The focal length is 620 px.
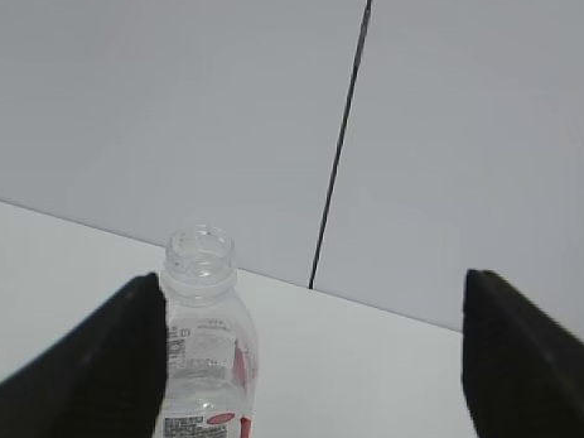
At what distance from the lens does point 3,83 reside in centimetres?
55.2

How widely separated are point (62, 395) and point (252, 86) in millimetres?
428

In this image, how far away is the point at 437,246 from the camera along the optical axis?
526mm

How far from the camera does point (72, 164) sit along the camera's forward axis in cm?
58.0

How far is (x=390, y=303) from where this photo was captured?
56.9 cm

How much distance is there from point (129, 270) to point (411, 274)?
25.3 centimetres

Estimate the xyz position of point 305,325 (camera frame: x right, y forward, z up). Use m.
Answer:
(0.012, 0.544, -0.092)

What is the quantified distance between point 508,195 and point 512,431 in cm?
41.6

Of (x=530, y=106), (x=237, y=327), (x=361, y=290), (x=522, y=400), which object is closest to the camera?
(x=522, y=400)

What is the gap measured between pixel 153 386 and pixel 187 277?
149 millimetres

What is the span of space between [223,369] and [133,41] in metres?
0.32

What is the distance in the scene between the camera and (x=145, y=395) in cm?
10.9

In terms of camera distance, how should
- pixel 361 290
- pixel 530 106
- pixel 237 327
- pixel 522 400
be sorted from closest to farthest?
pixel 522 400
pixel 237 327
pixel 530 106
pixel 361 290

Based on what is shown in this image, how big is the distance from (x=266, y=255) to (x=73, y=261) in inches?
6.76

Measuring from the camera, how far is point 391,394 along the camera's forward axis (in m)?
0.49

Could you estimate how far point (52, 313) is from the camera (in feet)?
1.69

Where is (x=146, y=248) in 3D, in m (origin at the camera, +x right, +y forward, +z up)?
(-0.138, 0.599, -0.027)

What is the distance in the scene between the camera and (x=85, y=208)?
0.60 m

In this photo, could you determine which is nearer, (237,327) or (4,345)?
(237,327)

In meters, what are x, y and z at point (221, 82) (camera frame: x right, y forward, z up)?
(-0.057, 0.496, 0.110)

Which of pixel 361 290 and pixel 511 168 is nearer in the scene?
pixel 511 168

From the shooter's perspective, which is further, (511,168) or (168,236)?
(168,236)

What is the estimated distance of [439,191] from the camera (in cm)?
49.7
